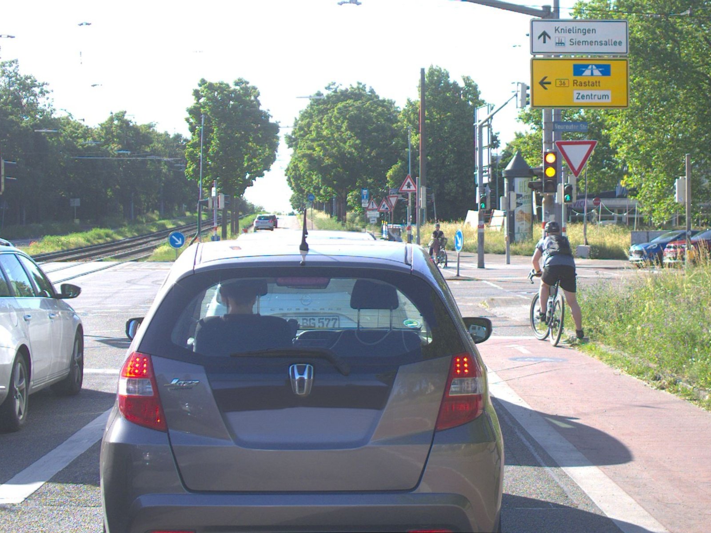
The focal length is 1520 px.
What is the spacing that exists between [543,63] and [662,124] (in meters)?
48.5

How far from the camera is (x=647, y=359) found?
1764 cm

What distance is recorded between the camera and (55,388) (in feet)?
42.8

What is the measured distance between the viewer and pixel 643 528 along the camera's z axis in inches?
319

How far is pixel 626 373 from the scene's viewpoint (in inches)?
675

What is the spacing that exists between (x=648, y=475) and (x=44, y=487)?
3.88m

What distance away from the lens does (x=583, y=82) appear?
29869 mm

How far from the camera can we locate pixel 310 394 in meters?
5.92

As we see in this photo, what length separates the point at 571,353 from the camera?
1968cm

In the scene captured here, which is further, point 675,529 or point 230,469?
point 675,529

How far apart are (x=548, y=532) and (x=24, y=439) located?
4.97 m

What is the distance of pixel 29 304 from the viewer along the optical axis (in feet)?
39.8

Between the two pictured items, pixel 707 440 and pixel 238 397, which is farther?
pixel 707 440

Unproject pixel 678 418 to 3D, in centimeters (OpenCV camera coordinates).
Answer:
(280, 131, 1320)

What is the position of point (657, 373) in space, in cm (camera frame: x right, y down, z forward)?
(330, 117, 1658)

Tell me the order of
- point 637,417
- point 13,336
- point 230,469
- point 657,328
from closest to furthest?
point 230,469, point 13,336, point 637,417, point 657,328

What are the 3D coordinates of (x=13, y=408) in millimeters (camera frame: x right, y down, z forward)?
(-2612, 1080, 11643)

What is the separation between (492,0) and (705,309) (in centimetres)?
1262

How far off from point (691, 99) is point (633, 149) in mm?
5351

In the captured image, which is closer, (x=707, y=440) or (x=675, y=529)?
(x=675, y=529)

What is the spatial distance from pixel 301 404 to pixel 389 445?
1.30ft

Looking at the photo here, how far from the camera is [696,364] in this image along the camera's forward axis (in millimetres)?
15361

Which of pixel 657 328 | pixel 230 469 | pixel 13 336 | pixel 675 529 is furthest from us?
pixel 657 328
